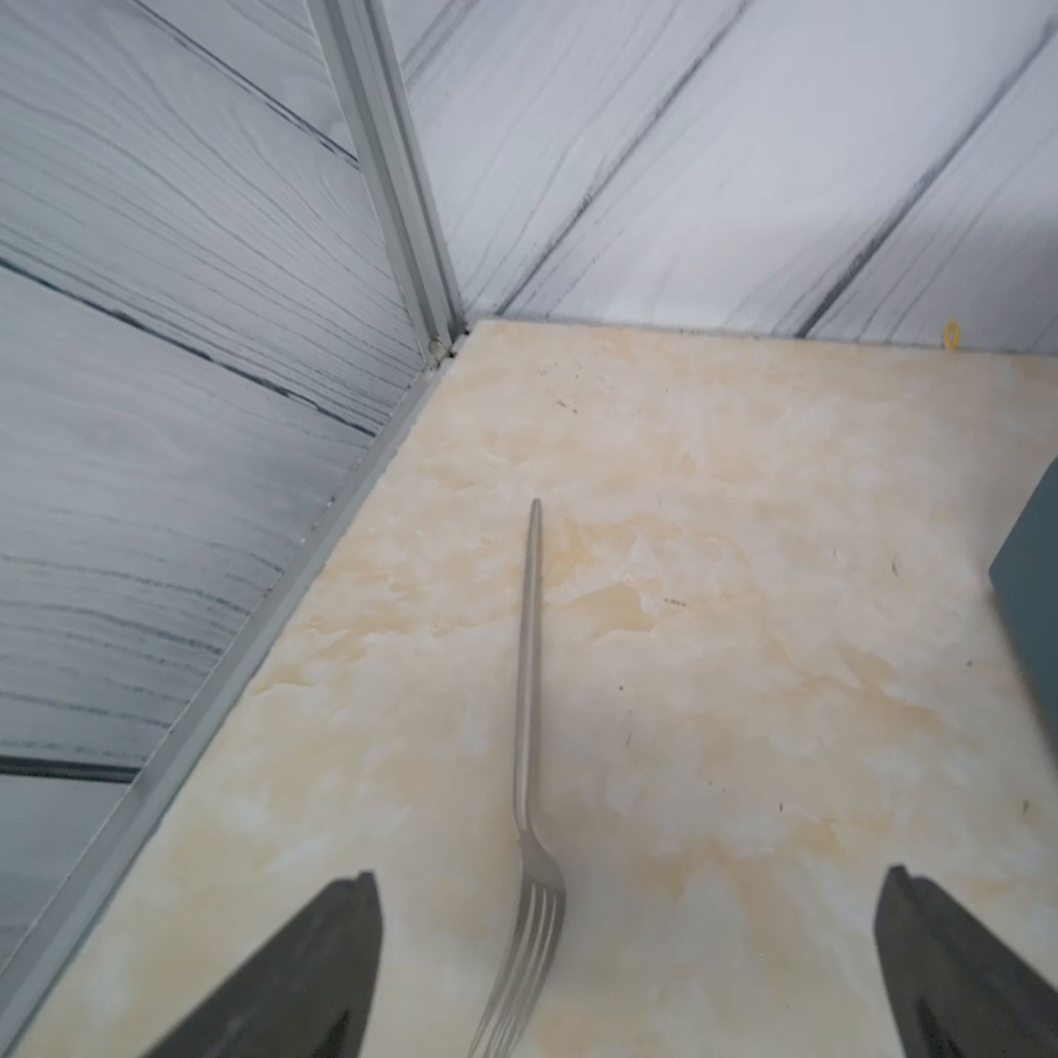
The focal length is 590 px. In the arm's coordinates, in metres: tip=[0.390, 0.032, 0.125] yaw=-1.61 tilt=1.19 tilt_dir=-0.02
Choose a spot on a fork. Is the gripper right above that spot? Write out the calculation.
Fork: at (541, 909)
Going straight down, the gripper lands at: (628, 1004)
Error right in the picture: about -0.028 m
Error up in the picture: about 0.025 m
Picture right, in the arm's axes = (cos(yaw), sin(yaw)) = (cos(-1.61), sin(-1.61)) = (-0.039, -0.999)
Picture up, in the arm's axes = (-sin(yaw), cos(yaw)) = (0.999, -0.039)
Move = error right * picture right + error up * picture up = -0.028 * (-0.039, -0.999) + 0.025 * (0.999, -0.039) = (0.026, 0.027) m
Goal = tip + move = (0.390, 0.032) + (0.026, 0.027) = (0.416, 0.059) m
Distance to move = sqrt(0.026^2 + 0.027^2) = 0.037 m
Lined up (within 0.02 m)? 0.037 >= 0.02, so no
